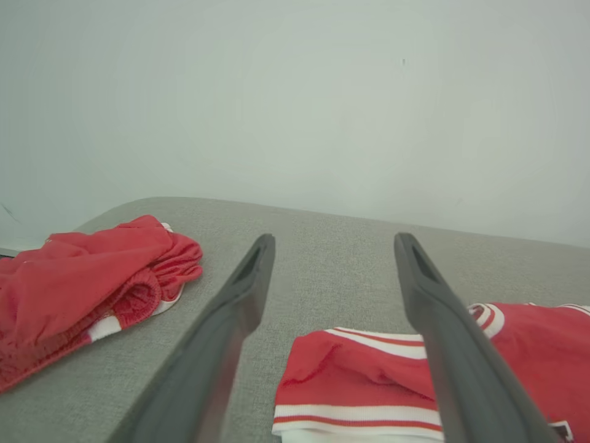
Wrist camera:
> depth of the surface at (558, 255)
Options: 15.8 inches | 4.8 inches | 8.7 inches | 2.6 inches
15.8 inches
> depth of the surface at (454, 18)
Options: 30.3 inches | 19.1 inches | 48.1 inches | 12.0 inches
19.1 inches
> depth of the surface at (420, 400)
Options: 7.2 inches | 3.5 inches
7.2 inches
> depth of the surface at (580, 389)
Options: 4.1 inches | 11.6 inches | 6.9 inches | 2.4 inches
6.9 inches
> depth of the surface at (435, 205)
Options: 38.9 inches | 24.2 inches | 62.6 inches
24.2 inches
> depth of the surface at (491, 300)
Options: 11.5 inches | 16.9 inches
11.5 inches
